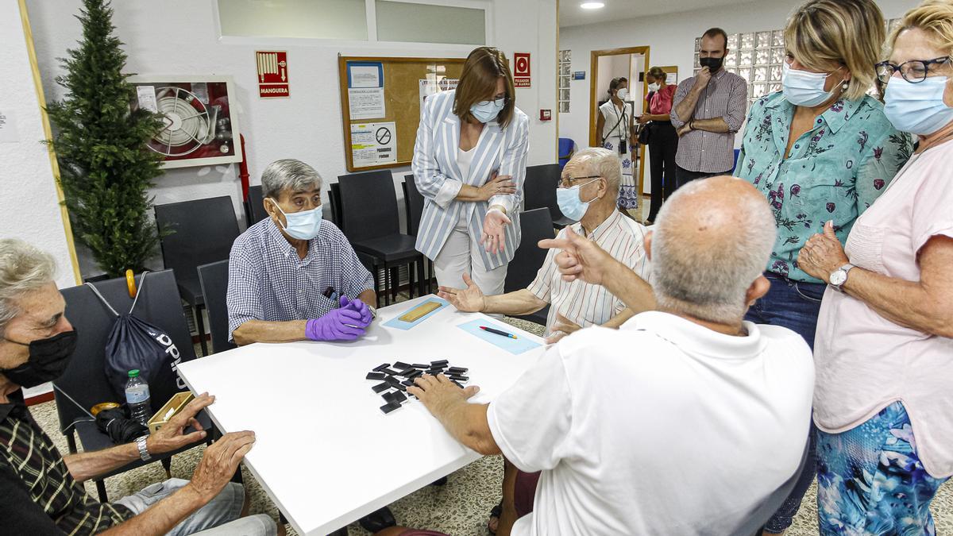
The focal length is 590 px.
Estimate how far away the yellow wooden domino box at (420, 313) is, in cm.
210.9
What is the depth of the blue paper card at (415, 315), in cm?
202.7
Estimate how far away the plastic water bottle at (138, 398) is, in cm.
194.0
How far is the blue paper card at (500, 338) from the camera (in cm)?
187.6
